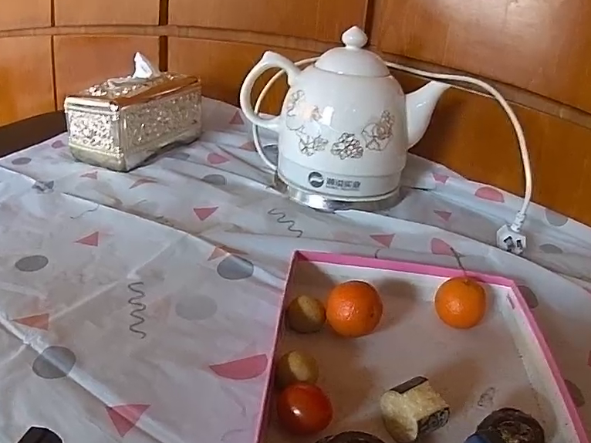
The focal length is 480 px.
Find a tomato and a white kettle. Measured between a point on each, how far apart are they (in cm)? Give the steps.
Tomato: pixel (302, 407), depth: about 24.2 cm
White kettle: pixel (349, 124), depth: about 44.9 cm
Difference across the image: about 23.6 cm
Depth difference = 44.9 - 24.2 = 20.7 cm
Straight-line distance = sqrt(difference across the image^2 + depth difference^2) = sqrt(23.6^2 + 20.7^2) = 31.4 cm
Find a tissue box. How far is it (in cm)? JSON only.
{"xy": [121, 121], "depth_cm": 53.4}
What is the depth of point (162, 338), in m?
0.316
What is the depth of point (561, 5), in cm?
38.3
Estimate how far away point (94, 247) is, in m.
0.413
